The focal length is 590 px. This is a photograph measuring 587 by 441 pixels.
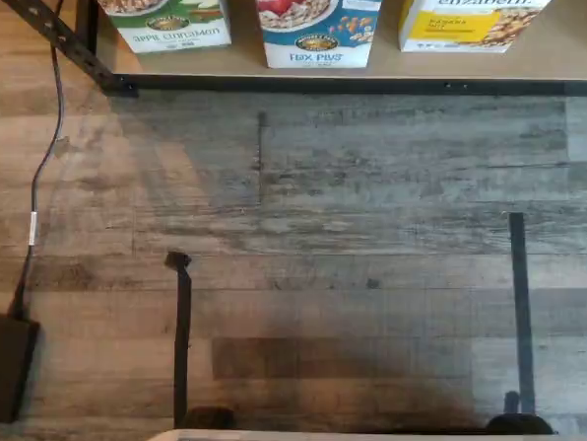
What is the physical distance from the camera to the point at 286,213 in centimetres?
82.2

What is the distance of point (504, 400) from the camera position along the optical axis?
2.593 ft

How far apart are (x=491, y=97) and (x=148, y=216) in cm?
50.4

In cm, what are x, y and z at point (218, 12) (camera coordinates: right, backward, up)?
(-8.4, -67.3, 23.2)

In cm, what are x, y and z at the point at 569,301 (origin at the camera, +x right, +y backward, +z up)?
(37.0, -79.7, -10.8)

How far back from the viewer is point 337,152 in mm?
827

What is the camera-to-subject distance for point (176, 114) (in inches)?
33.10

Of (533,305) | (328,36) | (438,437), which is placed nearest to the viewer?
(438,437)

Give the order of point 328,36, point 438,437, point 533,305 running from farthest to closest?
point 533,305 > point 328,36 > point 438,437

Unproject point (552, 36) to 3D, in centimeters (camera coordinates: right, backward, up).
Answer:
(32.5, -75.7, 23.1)

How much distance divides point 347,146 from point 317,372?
1.025 ft

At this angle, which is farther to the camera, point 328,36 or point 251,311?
point 251,311

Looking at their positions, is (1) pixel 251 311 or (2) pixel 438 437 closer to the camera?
(2) pixel 438 437

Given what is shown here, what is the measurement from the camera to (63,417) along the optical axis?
2.669ft

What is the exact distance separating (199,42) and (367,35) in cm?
21.5

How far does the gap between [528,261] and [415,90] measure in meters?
0.277

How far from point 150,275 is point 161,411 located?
185 millimetres

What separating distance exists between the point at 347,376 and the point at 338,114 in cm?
35.9

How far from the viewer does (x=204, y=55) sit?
0.763m

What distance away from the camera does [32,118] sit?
85.0cm

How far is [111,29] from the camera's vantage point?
77.0cm

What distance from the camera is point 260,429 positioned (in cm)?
80.2
